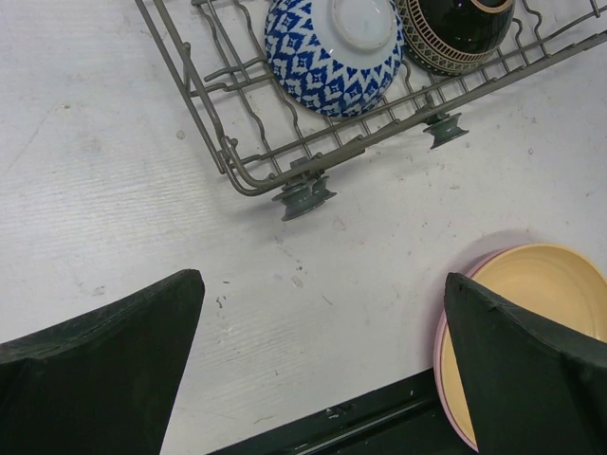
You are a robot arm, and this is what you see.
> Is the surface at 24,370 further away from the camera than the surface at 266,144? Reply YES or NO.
NO
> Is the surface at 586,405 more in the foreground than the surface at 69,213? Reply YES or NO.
YES
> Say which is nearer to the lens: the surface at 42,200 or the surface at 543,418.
surface at 543,418
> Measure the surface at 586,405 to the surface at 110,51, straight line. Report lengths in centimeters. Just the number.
34.6
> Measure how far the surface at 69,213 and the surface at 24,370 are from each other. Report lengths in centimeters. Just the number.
25.8
